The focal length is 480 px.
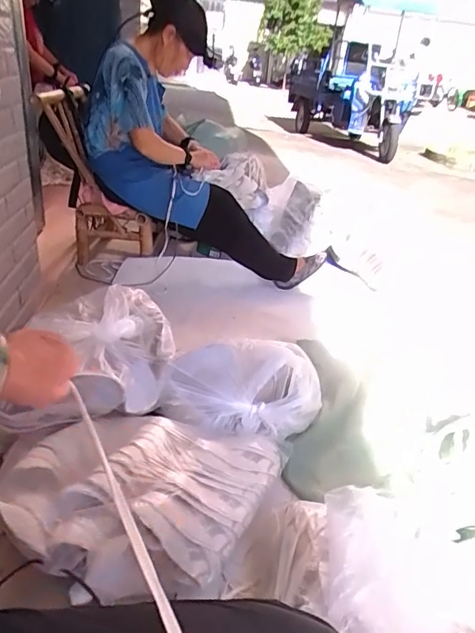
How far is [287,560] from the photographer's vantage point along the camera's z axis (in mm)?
791

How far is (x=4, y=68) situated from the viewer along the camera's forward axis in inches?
45.50

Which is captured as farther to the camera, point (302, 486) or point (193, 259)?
point (193, 259)

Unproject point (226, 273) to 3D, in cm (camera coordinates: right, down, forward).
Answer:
(-4.1, -16.7, 183.3)

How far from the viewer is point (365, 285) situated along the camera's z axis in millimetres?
2033

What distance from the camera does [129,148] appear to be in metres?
1.59

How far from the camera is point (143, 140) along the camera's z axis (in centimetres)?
153.5

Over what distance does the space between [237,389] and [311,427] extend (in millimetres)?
269

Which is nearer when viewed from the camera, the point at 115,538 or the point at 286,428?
the point at 115,538

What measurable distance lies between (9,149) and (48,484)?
0.86 metres

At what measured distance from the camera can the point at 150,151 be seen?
62.03 inches

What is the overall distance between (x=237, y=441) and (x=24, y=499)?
1.274 feet

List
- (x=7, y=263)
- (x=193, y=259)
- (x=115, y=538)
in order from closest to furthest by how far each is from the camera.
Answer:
1. (x=115, y=538)
2. (x=7, y=263)
3. (x=193, y=259)

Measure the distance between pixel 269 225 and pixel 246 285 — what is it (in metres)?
0.38

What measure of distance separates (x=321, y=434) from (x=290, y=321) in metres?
0.63

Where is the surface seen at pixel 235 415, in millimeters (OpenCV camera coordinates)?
(-4, 209, 1000)

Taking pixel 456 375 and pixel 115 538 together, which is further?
pixel 456 375

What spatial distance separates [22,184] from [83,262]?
0.57m

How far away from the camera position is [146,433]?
34.05 inches

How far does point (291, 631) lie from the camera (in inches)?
13.58

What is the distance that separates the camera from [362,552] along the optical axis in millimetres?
666

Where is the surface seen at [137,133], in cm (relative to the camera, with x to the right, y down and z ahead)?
(-32.1, -59.0, 153.6)

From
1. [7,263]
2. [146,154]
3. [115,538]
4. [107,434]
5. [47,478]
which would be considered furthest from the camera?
[146,154]
